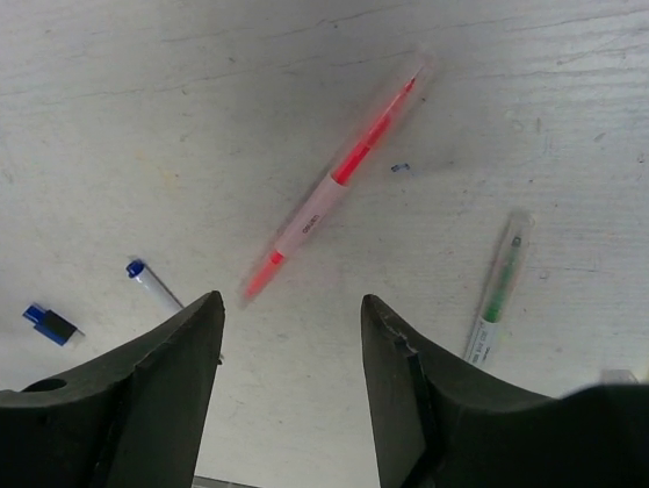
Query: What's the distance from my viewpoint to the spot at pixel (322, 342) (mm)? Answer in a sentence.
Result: The spot at pixel (322, 342) sits about 255 millimetres away.
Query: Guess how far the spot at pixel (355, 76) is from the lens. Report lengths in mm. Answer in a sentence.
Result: The spot at pixel (355, 76) sits about 154 millimetres away.
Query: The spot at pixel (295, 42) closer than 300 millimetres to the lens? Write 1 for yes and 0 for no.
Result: 1
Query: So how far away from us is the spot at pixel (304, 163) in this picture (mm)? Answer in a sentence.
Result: The spot at pixel (304, 163) sits about 181 millimetres away.
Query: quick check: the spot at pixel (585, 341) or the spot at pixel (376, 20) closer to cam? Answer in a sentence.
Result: The spot at pixel (376, 20) is closer.
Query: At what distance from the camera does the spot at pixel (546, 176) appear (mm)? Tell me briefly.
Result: Roughly 162 millimetres from the viewpoint.
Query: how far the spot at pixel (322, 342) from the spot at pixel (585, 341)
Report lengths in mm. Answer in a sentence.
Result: I get 130 millimetres.
